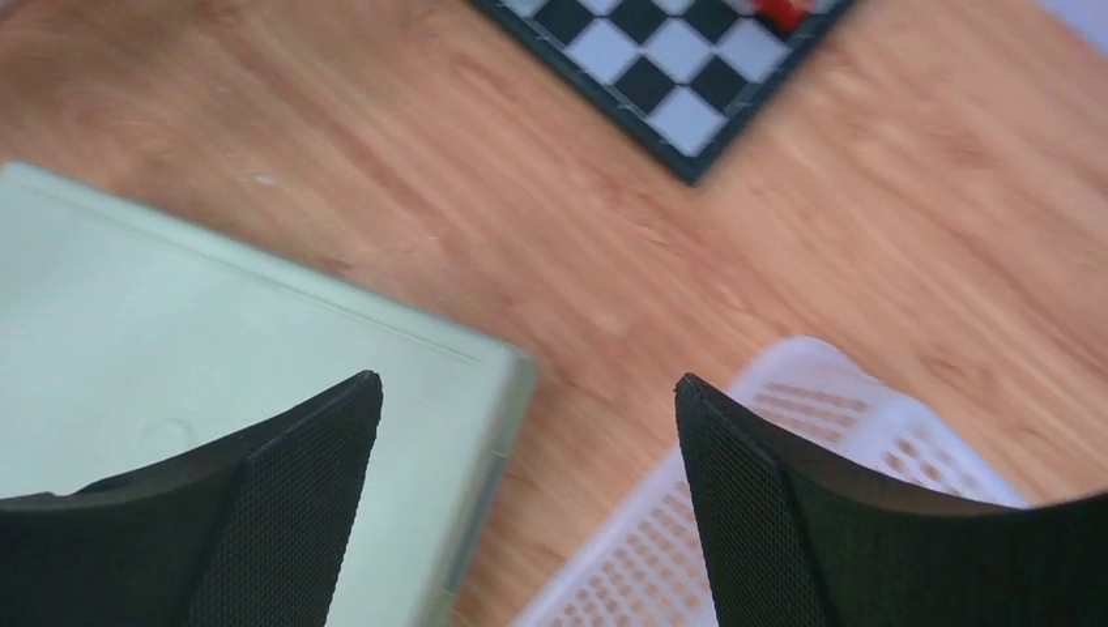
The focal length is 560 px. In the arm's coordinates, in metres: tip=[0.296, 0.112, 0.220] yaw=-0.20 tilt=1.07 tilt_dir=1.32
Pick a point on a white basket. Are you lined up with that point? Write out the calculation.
White basket: pixel (633, 580)
Where the gripper would land if lowered straight down: (510, 402)
Gap right in the image ≈ 0.078 m
Gap up in the image ≈ -0.102 m
Image right, in the arm's axes = (cos(yaw), sin(yaw)) = (cos(-0.20), sin(-0.20)) = (0.980, -0.199)
Image up, in the arm's axes = (-sin(yaw), cos(yaw)) = (0.199, 0.980)
Move = gap right · image right + gap up · image up = 0.078 · (0.980, -0.199) + (-0.102) · (0.199, 0.980) = (0.056, -0.115) m
New position = tip + move = (0.296, 0.112) + (0.056, -0.115) = (0.352, -0.003) m
Distance to move = √(0.056² + (-0.115)²) = 0.128 m
Lined up (within 0.02 m)? 0.128 ≥ 0.02, so no
